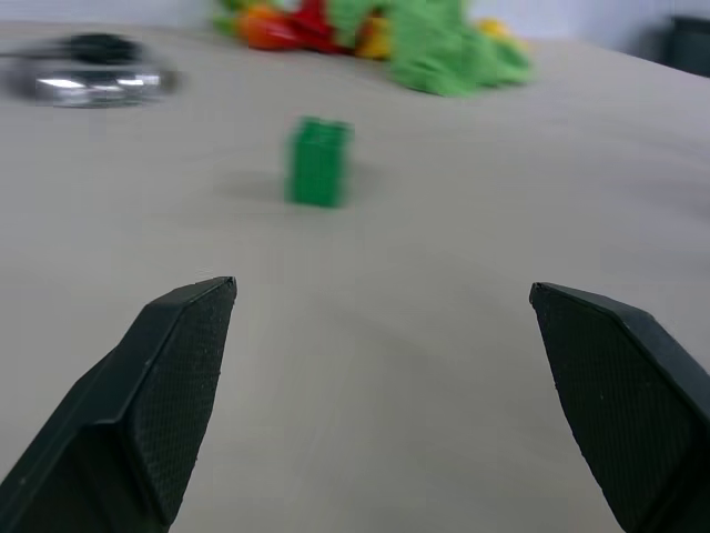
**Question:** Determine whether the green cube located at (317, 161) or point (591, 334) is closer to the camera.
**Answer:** Point (591, 334)

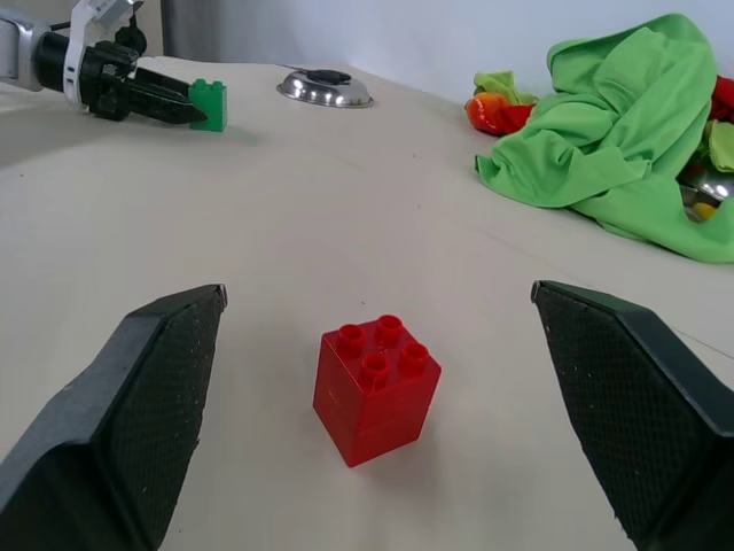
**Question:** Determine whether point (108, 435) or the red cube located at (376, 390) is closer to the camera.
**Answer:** Point (108, 435)

